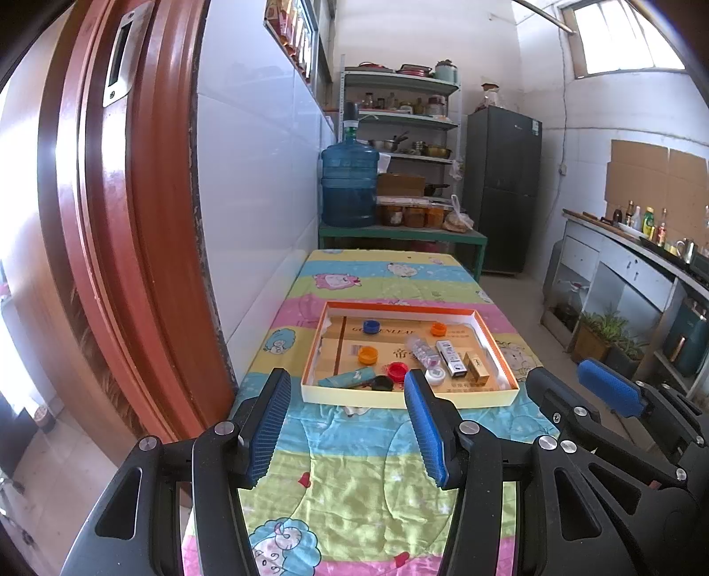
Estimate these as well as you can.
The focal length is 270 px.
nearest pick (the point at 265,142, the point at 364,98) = The point at 265,142.
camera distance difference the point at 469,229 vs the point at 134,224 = 40.7 inches.
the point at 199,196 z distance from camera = 9.5 inches.
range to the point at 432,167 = 87.6 inches.
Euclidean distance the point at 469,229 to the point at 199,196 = 48.6 inches.
